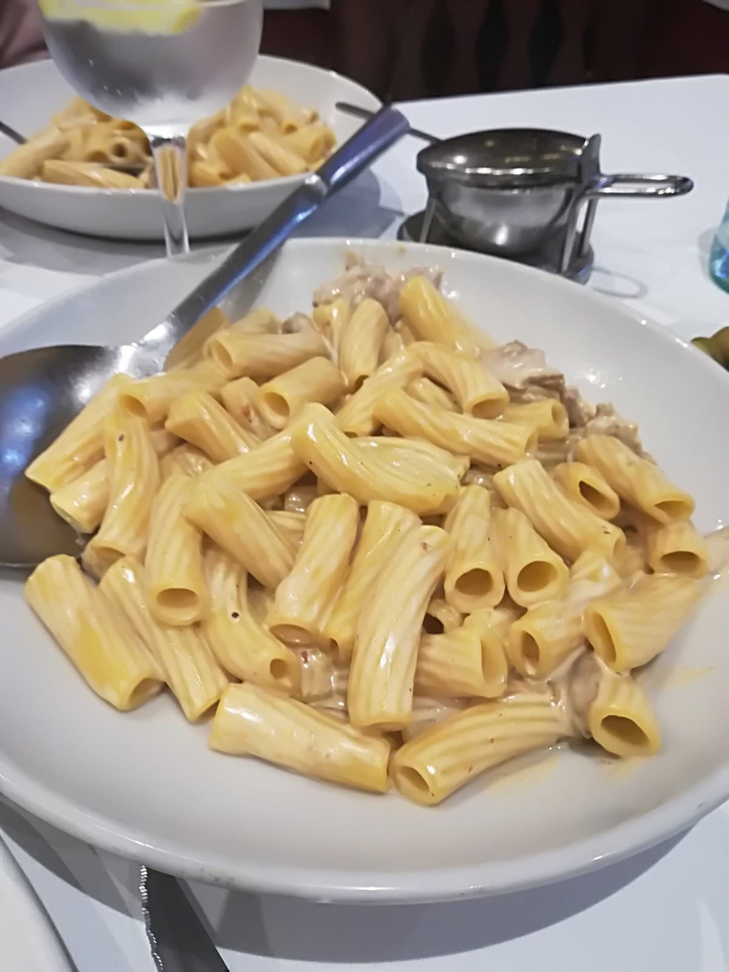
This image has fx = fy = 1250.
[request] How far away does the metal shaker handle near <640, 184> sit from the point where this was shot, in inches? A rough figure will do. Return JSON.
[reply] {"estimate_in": 20}
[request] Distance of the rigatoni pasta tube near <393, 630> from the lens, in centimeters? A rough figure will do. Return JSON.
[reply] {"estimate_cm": 33}
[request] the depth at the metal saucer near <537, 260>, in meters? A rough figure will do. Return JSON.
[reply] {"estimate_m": 0.49}
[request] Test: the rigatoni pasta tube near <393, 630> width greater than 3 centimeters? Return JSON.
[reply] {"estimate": false}
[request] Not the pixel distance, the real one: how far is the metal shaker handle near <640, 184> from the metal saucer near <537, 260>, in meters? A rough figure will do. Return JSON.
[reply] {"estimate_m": 0.06}
